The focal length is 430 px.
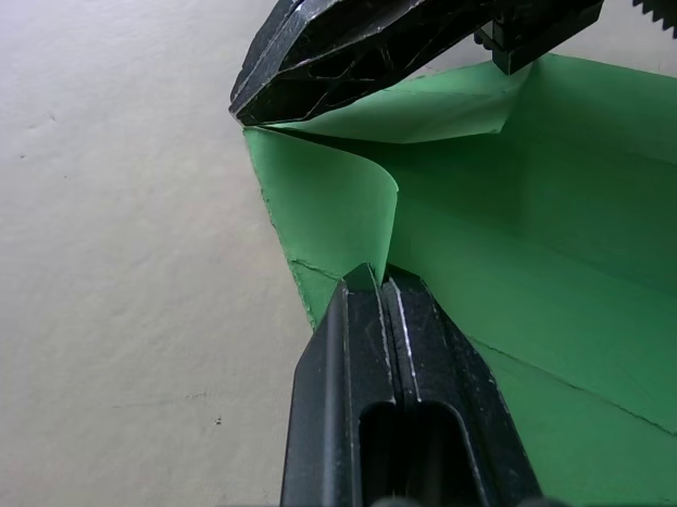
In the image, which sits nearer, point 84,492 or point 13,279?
point 84,492

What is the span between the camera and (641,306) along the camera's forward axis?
9.8 centimetres

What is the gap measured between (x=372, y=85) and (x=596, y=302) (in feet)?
0.238

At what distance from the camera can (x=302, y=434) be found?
0.057 meters

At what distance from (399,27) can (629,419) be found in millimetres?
93

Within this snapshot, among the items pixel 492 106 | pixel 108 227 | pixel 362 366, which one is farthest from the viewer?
pixel 492 106

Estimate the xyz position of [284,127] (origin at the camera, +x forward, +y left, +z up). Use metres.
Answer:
(0.124, 0.016, 0.037)

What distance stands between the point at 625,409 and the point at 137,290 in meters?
0.109

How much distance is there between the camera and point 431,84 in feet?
0.440

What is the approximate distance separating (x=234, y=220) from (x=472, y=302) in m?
0.062

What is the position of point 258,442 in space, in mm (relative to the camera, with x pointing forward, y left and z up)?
(87, 16, -38)

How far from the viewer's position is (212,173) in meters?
0.119

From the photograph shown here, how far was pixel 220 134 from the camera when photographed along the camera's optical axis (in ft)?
0.412

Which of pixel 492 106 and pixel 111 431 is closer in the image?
pixel 111 431

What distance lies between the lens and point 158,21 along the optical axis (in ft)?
0.498

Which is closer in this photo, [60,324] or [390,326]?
[390,326]

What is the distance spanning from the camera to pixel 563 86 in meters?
0.137

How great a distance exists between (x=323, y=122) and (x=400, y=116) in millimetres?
23

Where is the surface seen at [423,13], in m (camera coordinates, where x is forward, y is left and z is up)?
(0.088, -0.018, 0.050)

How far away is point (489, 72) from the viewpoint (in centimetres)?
13.8

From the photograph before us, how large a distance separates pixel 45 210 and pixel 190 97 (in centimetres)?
5.3

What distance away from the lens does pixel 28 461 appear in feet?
0.274

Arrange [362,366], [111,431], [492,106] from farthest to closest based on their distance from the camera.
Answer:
[492,106], [111,431], [362,366]
